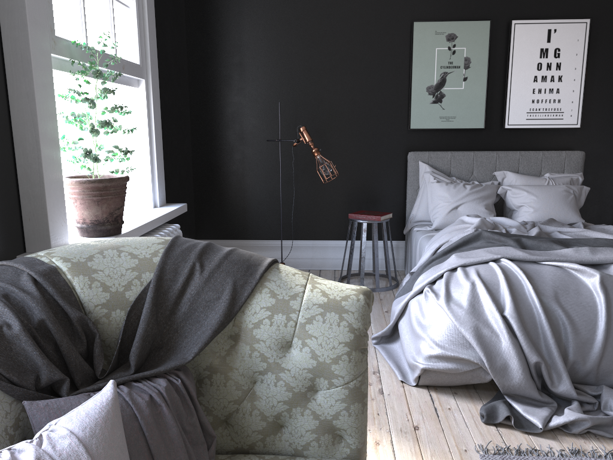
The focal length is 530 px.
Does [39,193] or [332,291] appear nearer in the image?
[332,291]

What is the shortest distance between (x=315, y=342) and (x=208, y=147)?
433 cm

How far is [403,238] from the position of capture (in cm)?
583

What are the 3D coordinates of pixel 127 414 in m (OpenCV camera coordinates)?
(-0.48, 0.47, 1.43)

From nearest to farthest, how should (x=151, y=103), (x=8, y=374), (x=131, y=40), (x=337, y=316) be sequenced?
(x=8, y=374)
(x=337, y=316)
(x=131, y=40)
(x=151, y=103)

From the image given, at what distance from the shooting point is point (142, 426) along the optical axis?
144 centimetres

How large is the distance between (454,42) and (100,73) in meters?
3.79

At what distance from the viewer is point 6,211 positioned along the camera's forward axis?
2.53 metres

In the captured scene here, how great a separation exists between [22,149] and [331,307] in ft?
5.83

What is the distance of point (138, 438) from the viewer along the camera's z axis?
1.42 meters

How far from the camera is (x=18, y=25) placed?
8.06 ft

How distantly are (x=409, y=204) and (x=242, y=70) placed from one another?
2246 millimetres

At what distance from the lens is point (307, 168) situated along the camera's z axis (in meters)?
5.73

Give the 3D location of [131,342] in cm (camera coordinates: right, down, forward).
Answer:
(-55, 32, 167)

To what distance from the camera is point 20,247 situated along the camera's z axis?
2635 mm

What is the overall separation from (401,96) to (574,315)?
10.5ft

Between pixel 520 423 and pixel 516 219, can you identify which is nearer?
pixel 520 423

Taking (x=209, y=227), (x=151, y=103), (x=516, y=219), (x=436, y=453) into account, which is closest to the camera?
(x=436, y=453)

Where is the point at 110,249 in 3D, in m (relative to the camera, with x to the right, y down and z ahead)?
(-0.65, 0.03, 1.76)

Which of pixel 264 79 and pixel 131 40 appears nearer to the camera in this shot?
pixel 131 40

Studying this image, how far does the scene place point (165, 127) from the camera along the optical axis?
488cm

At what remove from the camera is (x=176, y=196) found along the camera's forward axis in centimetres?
522

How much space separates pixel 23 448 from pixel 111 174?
237 cm
